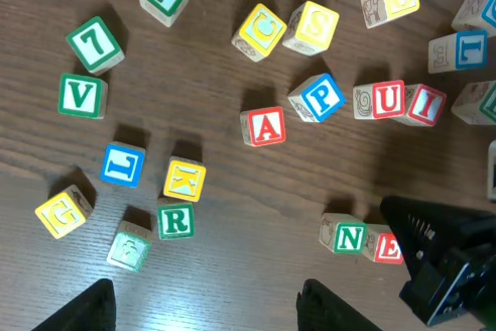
[request] To place a cup beside the yellow-faced cube located at (315, 19) on the side away from the yellow cube located at (187, 171), should it go left or right of the yellow-faced cube located at (315, 19) in the image?
[A] left [B] right
[reply] [B] right
[request] If one person said the yellow cube located at (187, 171) is left of the yellow-faced cube located at (315, 19) and another said the yellow-faced cube located at (315, 19) is left of the yellow cube located at (187, 171), which claim would be right, the second claim or the first claim?
[A] the first claim [B] the second claim
[reply] [A] the first claim
[request] A hand reaching in from which edge of the photo is more likely to knock the green-framed cube located at (84, 90), left or right?
[A] right [B] left
[reply] [B] left
